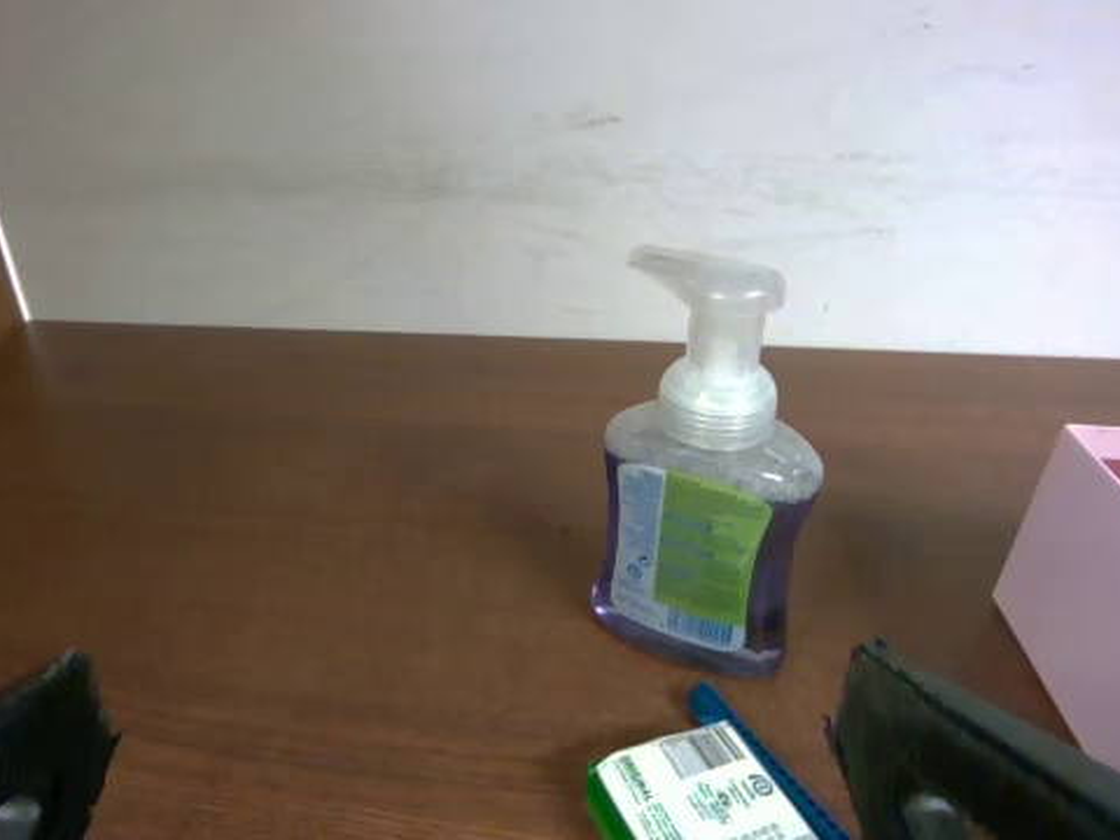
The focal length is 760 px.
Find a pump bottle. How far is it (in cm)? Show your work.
Position in the image: (712, 467)
Opposite edges: (608, 449), (823, 477)
Apparent span = √((823 - 608)² + (477 - 449)²) = 217 px
Real span ≈ 7.8 cm
Distance = focal length · real span / apparent span = 760 · 7.8 / 217 = 27.3 cm
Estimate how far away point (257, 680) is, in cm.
31.8
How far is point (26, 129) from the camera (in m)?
0.628
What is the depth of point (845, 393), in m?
0.528
